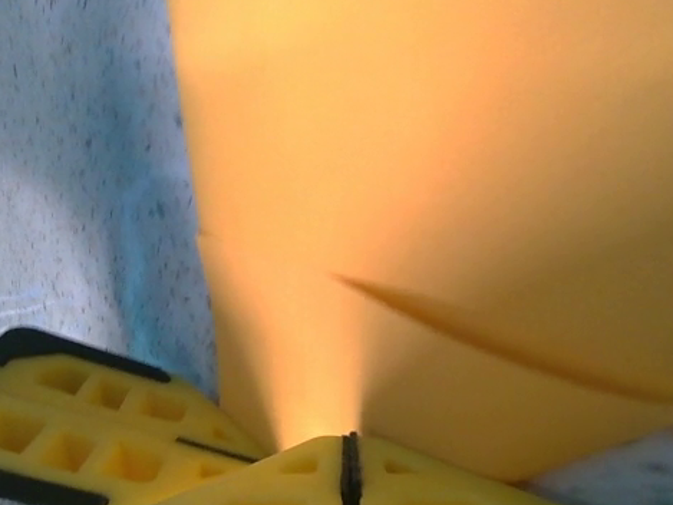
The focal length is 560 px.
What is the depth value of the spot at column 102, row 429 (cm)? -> I'd estimate 11.2 cm.
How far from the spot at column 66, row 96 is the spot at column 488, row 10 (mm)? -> Estimated: 164 mm.
